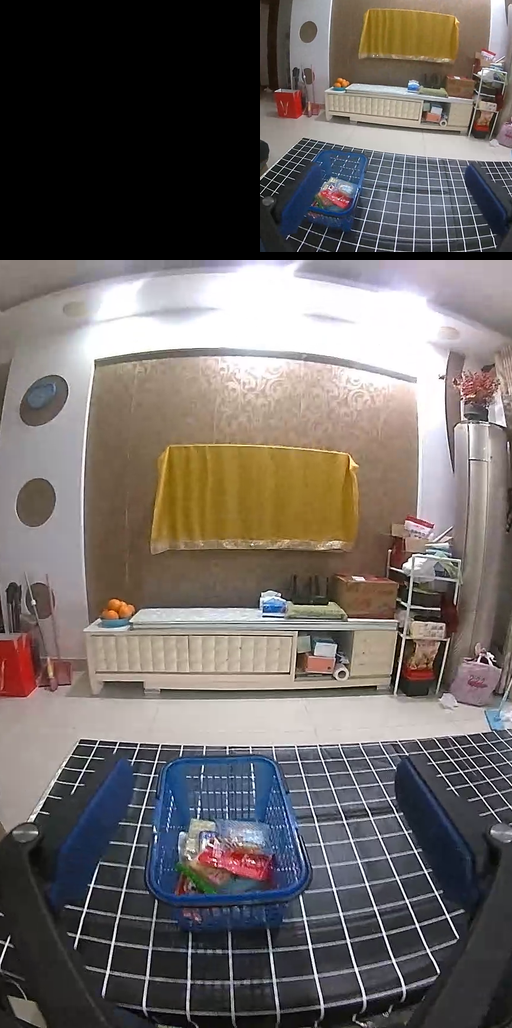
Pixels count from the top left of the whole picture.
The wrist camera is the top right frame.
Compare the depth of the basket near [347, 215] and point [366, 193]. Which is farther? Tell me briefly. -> I think point [366, 193].
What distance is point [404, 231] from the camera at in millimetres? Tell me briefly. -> That's 445 mm.
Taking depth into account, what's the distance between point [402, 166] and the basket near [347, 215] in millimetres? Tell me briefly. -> Straight line: 410 mm.
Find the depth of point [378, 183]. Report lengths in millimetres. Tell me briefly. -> I'd estimate 634 mm.
